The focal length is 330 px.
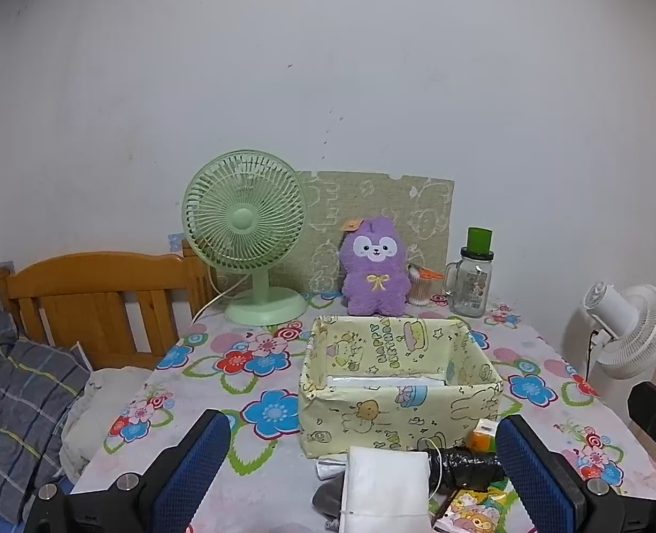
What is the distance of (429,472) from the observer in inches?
8.90

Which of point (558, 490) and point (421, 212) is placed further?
point (421, 212)

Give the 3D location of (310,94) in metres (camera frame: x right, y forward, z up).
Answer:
(-0.048, 0.682, 0.396)

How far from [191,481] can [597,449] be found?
1.463ft

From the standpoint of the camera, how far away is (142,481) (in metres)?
0.06

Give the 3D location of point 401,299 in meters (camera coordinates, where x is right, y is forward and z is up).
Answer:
(0.151, 0.662, -0.067)

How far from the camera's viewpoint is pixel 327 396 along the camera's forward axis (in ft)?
0.88

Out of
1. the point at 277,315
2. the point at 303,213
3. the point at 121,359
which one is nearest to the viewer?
the point at 303,213

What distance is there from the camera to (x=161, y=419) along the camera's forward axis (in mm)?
354

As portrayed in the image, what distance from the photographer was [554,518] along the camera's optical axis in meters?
0.05

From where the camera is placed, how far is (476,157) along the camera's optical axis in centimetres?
70.5

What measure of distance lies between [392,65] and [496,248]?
521 mm

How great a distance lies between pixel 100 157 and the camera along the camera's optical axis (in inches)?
27.91

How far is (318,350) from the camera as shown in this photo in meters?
0.37

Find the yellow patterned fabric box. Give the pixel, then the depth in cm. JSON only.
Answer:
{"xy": [396, 417], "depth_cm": 27.5}

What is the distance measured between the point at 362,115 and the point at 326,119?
0.08m

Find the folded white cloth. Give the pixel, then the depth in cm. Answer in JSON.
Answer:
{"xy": [386, 502], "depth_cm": 19.3}

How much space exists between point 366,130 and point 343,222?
0.22 metres

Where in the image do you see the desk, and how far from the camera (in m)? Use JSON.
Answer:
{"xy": [262, 513], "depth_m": 0.236}

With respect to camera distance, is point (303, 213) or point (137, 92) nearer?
point (303, 213)
